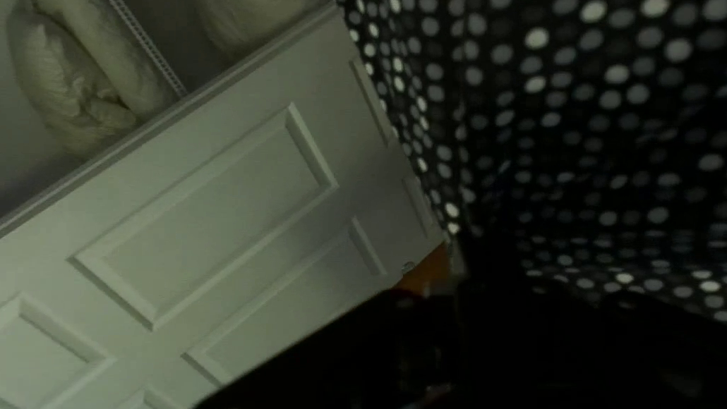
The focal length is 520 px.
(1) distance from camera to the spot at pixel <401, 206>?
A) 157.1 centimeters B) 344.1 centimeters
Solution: A) 157.1 centimeters
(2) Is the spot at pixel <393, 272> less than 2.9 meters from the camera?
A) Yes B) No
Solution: A) Yes
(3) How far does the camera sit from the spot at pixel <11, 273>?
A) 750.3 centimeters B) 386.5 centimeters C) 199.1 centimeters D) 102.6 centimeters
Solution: D) 102.6 centimeters
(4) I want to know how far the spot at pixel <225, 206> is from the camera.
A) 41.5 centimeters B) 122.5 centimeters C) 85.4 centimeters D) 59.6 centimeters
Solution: B) 122.5 centimeters
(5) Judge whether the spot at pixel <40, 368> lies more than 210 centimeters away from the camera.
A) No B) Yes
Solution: A) No
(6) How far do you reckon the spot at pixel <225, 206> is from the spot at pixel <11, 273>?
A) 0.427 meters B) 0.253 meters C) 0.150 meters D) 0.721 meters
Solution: A) 0.427 meters
